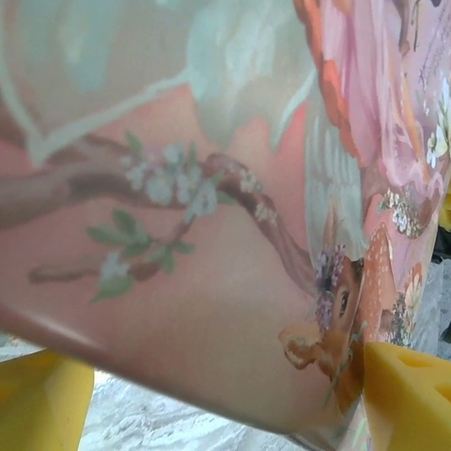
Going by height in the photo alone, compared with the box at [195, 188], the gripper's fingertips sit lower.
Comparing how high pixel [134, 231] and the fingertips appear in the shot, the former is higher.
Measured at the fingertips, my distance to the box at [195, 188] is 6 cm.
